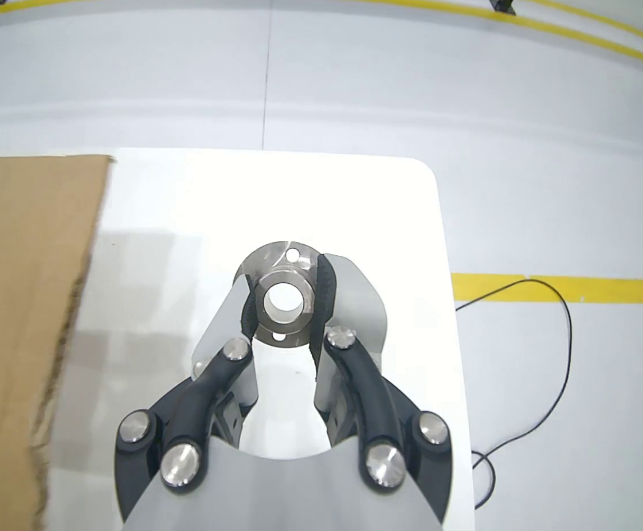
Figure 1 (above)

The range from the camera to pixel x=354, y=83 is 1209 millimeters.
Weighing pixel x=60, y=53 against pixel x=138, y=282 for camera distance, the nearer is pixel x=138, y=282.
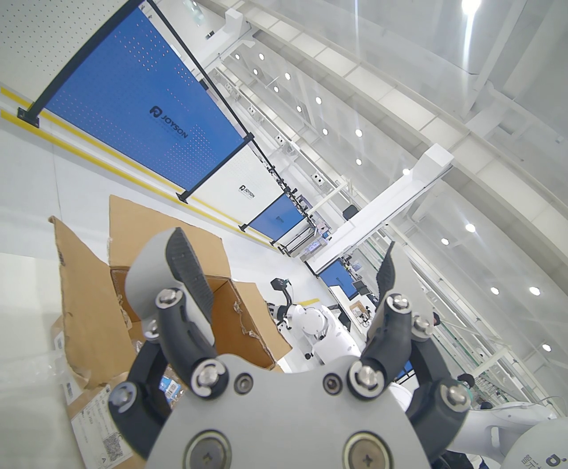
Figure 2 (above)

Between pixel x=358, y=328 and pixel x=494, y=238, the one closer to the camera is pixel x=358, y=328.
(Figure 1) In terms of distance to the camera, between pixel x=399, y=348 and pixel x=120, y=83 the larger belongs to pixel x=120, y=83.
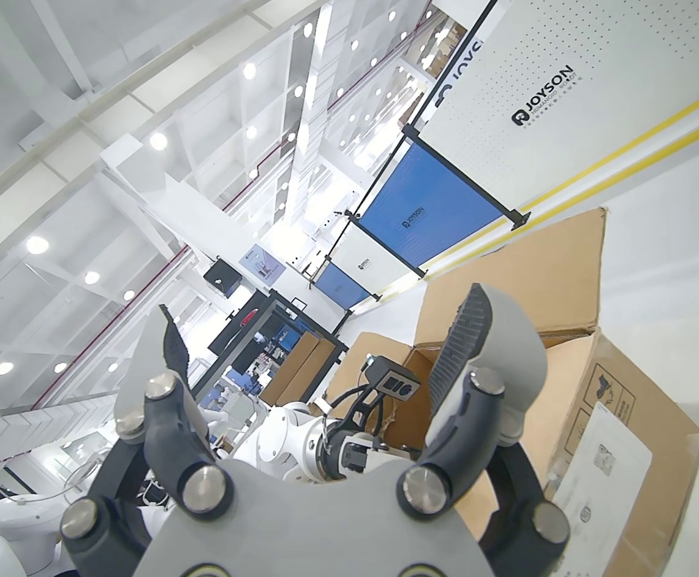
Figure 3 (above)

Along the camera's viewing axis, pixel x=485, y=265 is 405 millimeters out.
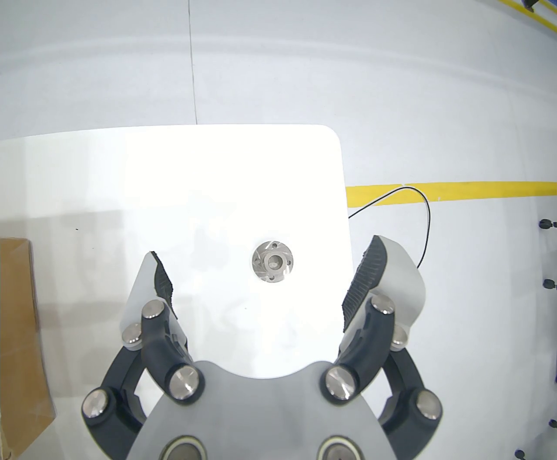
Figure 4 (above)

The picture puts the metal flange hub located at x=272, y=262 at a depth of 278 millimeters.
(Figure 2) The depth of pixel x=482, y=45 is 4671 millimeters.
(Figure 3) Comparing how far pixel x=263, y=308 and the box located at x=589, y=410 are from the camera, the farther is pixel x=263, y=308.
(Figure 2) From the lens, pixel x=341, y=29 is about 7434 millimeters away.
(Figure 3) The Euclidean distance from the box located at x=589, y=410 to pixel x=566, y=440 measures 28 millimeters.
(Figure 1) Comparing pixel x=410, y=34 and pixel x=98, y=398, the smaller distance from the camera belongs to pixel x=98, y=398.
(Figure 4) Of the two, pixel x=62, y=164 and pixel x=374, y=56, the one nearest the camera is pixel x=62, y=164.
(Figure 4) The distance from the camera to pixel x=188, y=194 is 272 millimeters.
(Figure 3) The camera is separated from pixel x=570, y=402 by 215 millimeters.
